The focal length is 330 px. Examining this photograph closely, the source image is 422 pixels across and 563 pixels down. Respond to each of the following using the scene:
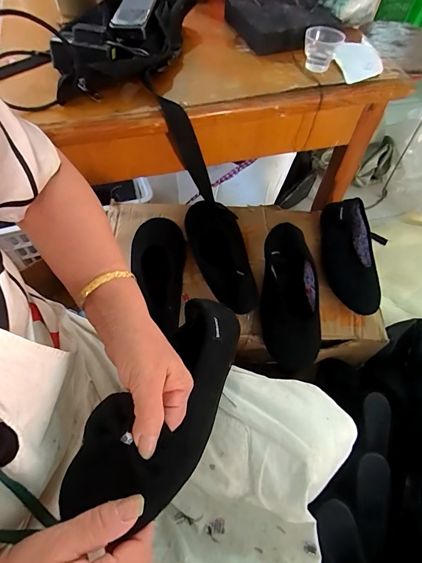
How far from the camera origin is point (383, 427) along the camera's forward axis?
21.72 inches

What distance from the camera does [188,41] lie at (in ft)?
1.816

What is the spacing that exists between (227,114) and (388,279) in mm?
758

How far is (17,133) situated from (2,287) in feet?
0.443

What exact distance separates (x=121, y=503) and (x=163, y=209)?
22.92 inches

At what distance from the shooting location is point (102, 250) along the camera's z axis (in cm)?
32.0

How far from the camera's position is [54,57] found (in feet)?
1.475

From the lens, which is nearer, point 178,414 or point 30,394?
point 30,394

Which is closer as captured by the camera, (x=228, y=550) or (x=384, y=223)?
(x=228, y=550)

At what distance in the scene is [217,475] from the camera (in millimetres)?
369

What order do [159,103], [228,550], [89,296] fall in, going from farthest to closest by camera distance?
[159,103]
[228,550]
[89,296]

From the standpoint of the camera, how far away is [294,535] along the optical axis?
387mm

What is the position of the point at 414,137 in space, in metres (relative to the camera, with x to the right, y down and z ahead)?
(0.625, -0.443, 1.021)

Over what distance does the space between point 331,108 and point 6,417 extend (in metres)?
0.555

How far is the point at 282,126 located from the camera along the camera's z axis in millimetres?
527

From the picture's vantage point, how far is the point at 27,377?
0.788 ft

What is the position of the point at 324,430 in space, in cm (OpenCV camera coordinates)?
(12.9, 16.9, 37.6)

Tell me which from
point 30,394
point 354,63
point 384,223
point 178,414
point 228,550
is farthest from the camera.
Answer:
point 384,223

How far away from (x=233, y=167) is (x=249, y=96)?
55.9 centimetres

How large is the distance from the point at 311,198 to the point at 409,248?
34.7cm

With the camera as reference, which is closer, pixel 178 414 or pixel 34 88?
pixel 178 414

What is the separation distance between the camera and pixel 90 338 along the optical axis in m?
0.412

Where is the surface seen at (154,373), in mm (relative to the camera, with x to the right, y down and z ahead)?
(-46, 75, 271)
